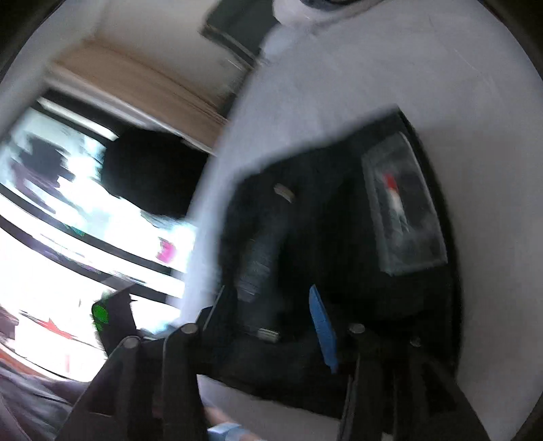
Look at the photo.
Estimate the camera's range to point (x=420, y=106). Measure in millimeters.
Around 133 mm.
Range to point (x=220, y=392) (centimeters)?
That's 17.5 cm.
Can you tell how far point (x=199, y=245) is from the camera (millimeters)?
Estimated at 403 mm.
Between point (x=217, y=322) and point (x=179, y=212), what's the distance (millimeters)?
About 1157 mm.
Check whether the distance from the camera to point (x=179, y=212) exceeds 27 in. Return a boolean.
True
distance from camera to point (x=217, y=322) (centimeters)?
That's 8.7 cm.
